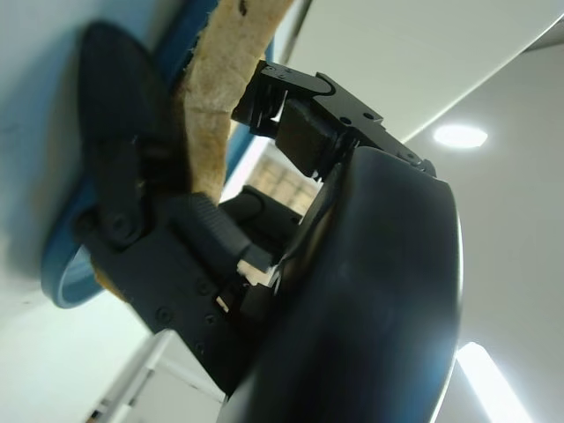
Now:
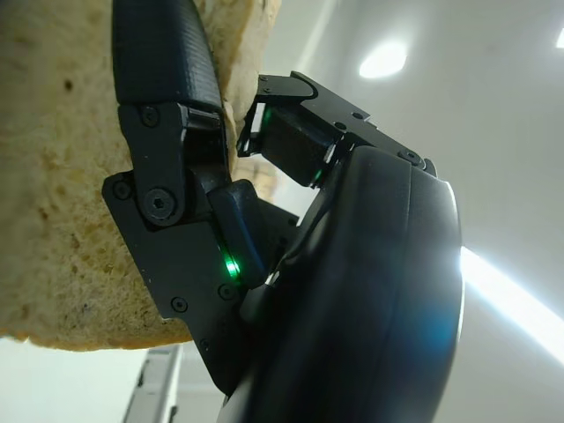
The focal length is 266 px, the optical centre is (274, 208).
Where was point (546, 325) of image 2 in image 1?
out of view
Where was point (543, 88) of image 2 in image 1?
out of view
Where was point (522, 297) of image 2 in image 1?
out of view
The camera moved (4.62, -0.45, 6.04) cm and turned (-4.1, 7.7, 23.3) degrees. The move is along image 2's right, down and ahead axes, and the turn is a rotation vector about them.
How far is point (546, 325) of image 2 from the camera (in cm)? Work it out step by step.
In image 1: out of view, so can't triangulate
Estimated depth ≈ 128.5 cm
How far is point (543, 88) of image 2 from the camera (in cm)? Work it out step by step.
In image 1: out of view, so can't triangulate
Estimated depth ≈ 169.8 cm
